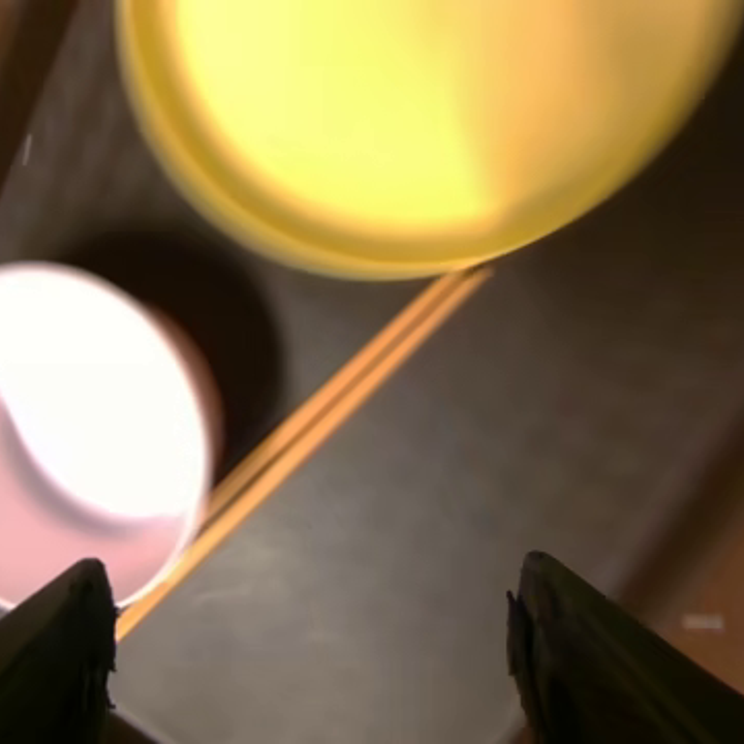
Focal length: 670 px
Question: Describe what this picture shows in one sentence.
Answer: A blurry close-up from a gripper camera shows a round yellow dish, a pale pink cup or bowl, and a pair of thin wooden sticks resembling chopsticks on a dark gray surface, with two dark gripper fingers at the bottom corners.

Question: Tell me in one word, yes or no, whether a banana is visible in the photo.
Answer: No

Question: End effector frame, image vertical: up or down toward the yellow plate @ (412, 104)?
Answer: Up

Question: distance from camera to the yellow plate @ (412, 104)?
Answer: About 226 mm

Question: I need to center on the yellow plate @ (412, 104). Shift left or right?
Answer: Right

